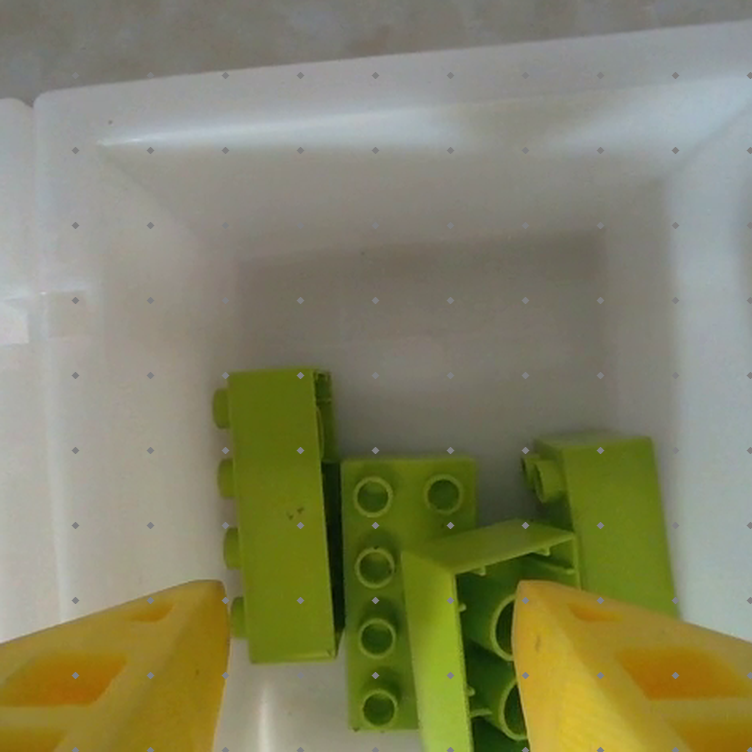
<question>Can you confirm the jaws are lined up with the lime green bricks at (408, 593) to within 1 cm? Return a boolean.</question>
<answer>false</answer>
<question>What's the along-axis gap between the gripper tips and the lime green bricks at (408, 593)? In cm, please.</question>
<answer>3</answer>
